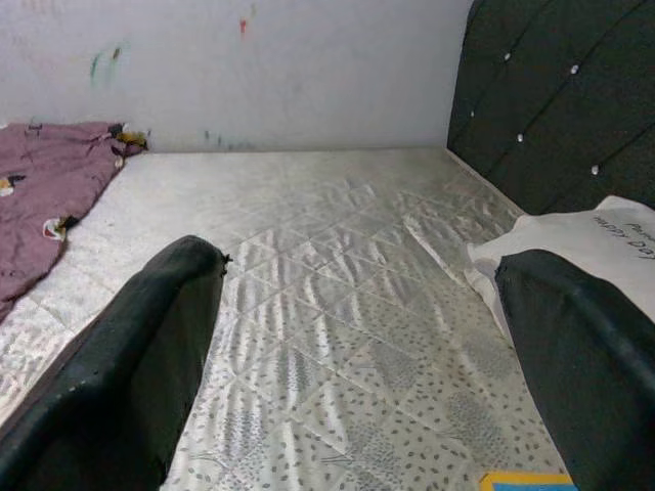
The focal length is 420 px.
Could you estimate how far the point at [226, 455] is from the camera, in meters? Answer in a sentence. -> The point at [226, 455] is at a depth of 0.491 m.
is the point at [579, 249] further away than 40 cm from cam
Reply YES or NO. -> YES
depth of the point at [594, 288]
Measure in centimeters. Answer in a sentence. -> The distance from the camera to the point at [594, 288] is 7.5 cm.
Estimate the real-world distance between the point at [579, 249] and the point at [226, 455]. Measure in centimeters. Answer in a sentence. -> The vector from the point at [579, 249] to the point at [226, 455] has a length of 56.9 cm.
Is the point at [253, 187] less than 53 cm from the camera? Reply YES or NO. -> NO
